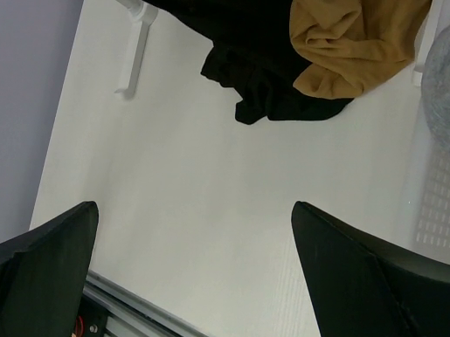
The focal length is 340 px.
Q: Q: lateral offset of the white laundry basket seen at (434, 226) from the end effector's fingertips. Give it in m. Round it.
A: 0.19 metres right
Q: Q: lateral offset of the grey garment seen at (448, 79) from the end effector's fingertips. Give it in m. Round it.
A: 0.18 metres right
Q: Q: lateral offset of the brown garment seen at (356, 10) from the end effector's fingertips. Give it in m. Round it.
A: 0.15 metres right
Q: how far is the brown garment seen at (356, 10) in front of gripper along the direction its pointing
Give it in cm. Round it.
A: about 23 centimetres
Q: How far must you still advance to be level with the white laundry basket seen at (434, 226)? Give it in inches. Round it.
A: about 2 inches
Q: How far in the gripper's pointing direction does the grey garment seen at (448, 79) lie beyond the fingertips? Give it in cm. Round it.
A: about 12 centimetres
